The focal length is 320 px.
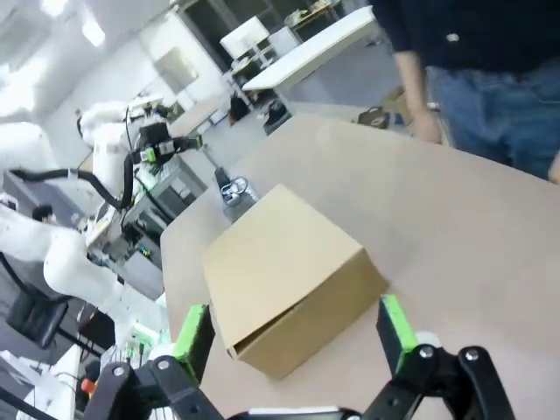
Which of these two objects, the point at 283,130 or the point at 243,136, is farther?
the point at 243,136

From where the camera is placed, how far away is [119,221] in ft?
6.685

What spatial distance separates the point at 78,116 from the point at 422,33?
584.1 centimetres

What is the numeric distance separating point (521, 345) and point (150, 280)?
2456 millimetres

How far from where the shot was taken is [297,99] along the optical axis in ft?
13.053

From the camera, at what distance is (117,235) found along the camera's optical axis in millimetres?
2067

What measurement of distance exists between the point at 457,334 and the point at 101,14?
4278 mm

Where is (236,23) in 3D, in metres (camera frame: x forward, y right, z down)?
(5.090, -0.815, -3.596)

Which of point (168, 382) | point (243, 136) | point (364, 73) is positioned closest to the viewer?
point (168, 382)

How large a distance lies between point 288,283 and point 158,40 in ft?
19.077

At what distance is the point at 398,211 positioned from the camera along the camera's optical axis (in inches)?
17.46

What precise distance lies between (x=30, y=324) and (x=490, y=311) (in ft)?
9.148

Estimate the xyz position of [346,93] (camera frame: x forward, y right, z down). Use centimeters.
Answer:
(323.0, 72.3, -135.1)

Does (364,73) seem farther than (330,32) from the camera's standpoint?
Yes

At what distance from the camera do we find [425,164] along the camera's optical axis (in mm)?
472

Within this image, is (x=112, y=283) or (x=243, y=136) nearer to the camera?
(x=112, y=283)

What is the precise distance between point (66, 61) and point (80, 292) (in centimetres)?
420.3

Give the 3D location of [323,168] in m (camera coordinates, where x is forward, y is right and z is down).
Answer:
(0.649, 0.088, -0.101)

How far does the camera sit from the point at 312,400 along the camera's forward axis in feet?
1.041

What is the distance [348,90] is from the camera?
127.49 inches

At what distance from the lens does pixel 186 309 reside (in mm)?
585

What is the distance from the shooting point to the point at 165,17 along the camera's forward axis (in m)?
4.594

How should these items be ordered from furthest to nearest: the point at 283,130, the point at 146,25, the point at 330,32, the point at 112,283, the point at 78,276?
1. the point at 146,25
2. the point at 330,32
3. the point at 283,130
4. the point at 112,283
5. the point at 78,276
